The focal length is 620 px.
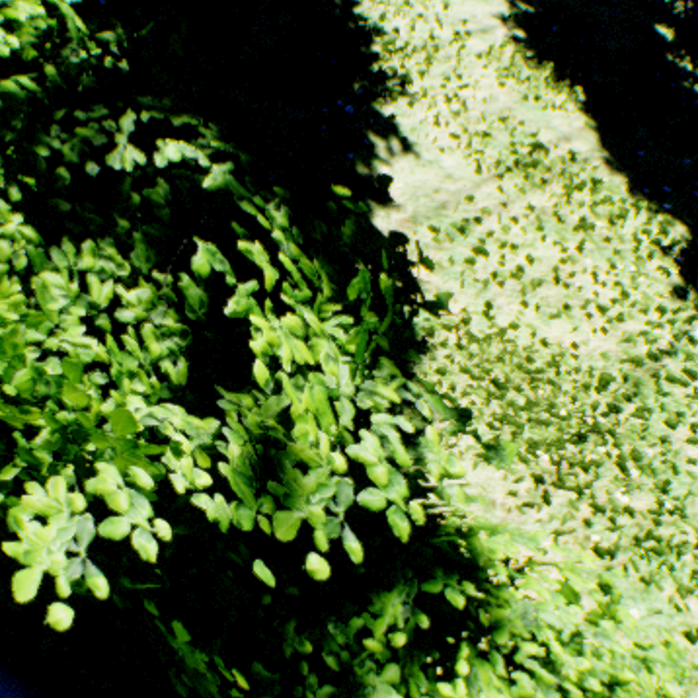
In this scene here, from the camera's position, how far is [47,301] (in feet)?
6.09

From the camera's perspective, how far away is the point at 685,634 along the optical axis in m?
4.69

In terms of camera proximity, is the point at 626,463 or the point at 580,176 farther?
the point at 580,176

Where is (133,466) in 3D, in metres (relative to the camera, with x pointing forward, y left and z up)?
(1.54, 0.57, -0.31)

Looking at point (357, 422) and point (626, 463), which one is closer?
point (357, 422)

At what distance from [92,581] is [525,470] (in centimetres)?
439

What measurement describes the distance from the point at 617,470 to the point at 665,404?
103 cm

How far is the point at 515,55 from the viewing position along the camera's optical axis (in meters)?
10.4

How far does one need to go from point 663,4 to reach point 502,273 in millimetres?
9848

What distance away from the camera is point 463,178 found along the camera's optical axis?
7756 millimetres

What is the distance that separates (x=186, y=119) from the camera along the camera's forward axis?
2.29 meters

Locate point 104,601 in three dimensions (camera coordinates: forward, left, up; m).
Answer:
(3.40, 1.46, -1.51)

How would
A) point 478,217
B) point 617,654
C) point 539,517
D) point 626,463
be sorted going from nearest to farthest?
point 617,654 < point 539,517 < point 626,463 < point 478,217

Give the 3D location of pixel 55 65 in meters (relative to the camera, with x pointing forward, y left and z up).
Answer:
(2.77, 1.31, 1.24)

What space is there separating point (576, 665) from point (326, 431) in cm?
101

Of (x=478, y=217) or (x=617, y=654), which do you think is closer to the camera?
(x=617, y=654)

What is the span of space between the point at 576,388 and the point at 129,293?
16.0 feet

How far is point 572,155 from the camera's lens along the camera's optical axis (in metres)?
8.88

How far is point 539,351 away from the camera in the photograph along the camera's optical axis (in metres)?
6.22

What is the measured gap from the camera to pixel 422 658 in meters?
1.87

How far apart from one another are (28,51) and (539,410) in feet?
14.9

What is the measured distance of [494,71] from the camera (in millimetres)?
9820

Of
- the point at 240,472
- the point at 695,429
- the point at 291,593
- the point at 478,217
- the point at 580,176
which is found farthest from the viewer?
the point at 580,176
